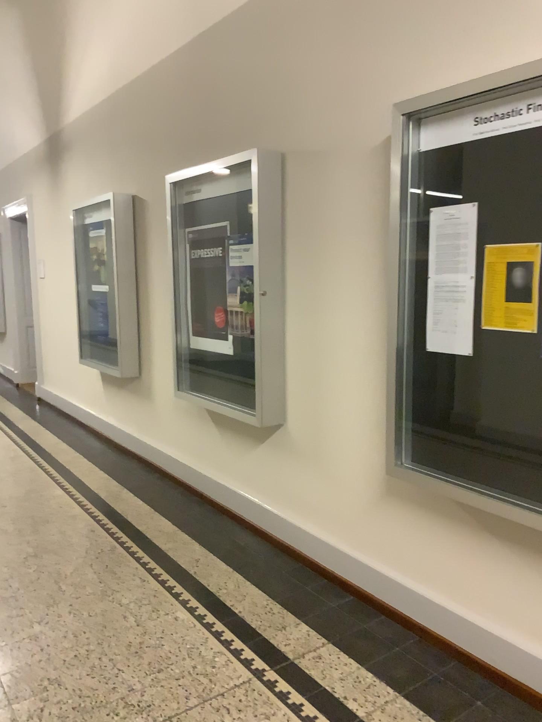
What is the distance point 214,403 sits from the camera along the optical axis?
12.6ft

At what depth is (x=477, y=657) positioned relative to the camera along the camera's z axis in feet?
7.77

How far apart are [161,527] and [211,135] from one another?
2459 mm

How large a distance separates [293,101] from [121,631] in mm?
2654

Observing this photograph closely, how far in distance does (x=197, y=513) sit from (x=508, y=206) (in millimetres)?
2772

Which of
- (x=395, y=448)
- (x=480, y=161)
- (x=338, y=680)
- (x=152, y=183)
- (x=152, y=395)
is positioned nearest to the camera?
(x=480, y=161)

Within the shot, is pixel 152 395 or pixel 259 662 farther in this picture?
pixel 152 395

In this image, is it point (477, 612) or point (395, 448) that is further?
point (395, 448)

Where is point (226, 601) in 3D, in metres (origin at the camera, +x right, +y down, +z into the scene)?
(-0.21, 1.18, 2.87)

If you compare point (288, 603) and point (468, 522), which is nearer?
point (468, 522)

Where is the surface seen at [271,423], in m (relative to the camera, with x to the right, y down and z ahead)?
(0.01, 0.40, 3.45)

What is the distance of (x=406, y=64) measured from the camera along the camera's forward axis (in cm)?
244

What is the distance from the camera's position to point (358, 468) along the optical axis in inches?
114

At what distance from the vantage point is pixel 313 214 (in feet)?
9.94

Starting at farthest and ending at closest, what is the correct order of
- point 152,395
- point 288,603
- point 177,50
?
point 152,395, point 177,50, point 288,603

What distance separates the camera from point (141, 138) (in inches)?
182

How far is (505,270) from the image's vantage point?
2.08 metres

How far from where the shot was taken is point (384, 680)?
2.32m

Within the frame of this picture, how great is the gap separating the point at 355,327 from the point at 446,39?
1.23 metres

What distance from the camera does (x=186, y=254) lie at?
4.07 metres

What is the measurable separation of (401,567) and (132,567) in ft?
4.69

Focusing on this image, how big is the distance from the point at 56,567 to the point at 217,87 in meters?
2.93

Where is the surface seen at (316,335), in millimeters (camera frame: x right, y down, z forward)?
(238, -90, 3096)
